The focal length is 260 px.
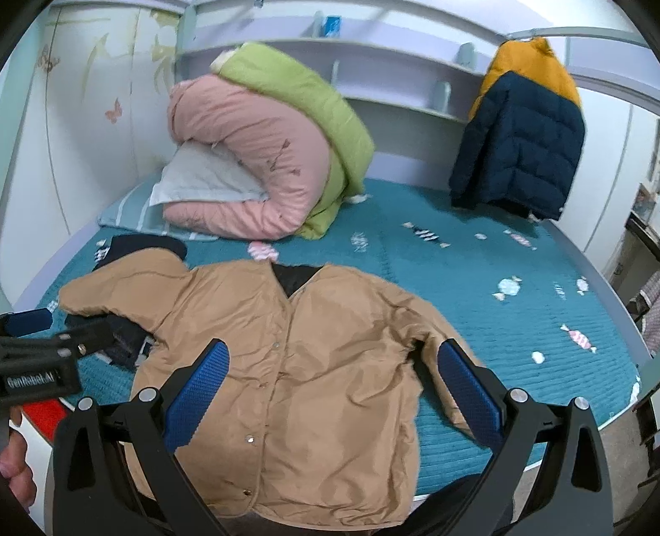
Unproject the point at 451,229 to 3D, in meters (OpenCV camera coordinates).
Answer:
(0.454, -0.144, 0.886)

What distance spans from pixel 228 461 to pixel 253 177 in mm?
642

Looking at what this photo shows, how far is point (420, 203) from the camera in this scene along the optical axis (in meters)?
1.039

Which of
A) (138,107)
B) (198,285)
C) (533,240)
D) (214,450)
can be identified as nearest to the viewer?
(214,450)

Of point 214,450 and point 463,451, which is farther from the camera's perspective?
point 463,451

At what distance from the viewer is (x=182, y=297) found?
423mm

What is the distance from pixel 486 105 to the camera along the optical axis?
24.56 inches

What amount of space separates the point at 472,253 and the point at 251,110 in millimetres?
789

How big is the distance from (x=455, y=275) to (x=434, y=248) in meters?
0.131

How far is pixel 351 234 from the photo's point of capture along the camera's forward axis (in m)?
0.777

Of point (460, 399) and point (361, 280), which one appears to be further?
point (361, 280)

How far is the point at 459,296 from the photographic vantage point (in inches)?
23.50

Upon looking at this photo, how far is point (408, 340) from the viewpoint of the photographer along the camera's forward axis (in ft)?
1.258

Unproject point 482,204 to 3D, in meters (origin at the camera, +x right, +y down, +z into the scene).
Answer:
(0.784, -0.327, 1.142)

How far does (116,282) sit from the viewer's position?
372mm

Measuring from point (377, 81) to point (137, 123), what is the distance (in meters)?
1.009

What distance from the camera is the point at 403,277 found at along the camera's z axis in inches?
25.16

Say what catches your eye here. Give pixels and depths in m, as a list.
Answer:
- teal bedspread [479, 298]: 0.595 m
